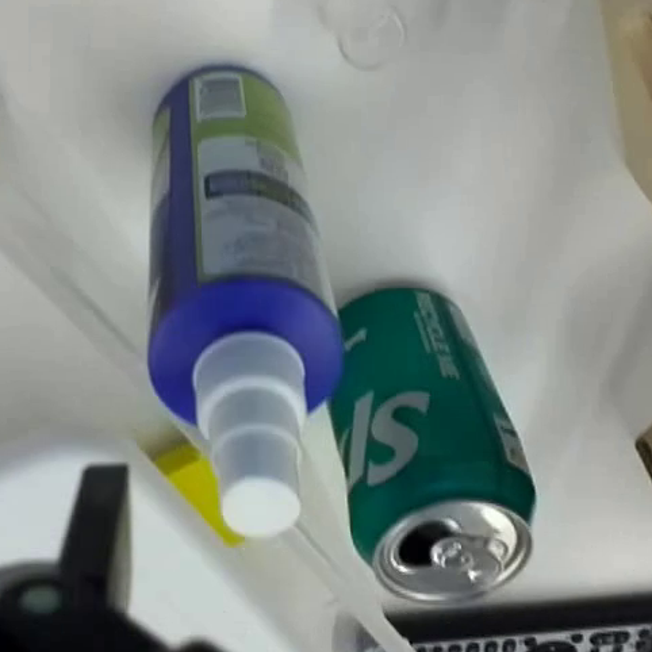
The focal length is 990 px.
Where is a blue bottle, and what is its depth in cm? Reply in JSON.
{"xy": [246, 353], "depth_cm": 23.4}
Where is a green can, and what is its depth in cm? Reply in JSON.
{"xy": [438, 475], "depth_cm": 32.2}
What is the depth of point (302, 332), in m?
0.242
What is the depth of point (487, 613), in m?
0.545
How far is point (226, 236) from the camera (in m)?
0.255
